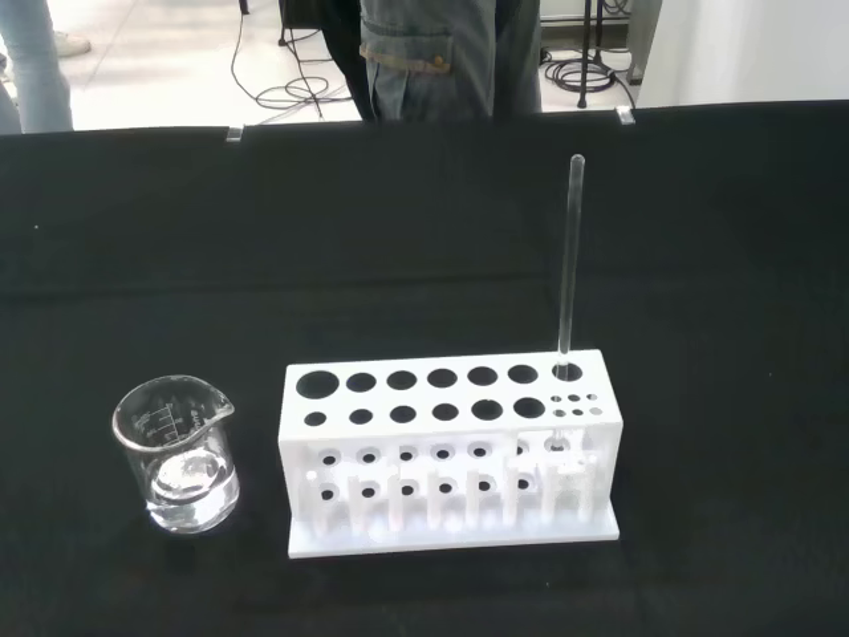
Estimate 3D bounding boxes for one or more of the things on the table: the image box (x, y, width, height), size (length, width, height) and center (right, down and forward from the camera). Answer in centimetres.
- white test tube rack: [279, 350, 343, 207], [22.7, 9.8, 9.0], [1.8, 9.6, 57.5] cm
- glass beaker: [111, 376, 128, 157], [7.4, 6.5, 9.0], [-17.1, 10.1, 57.3] cm

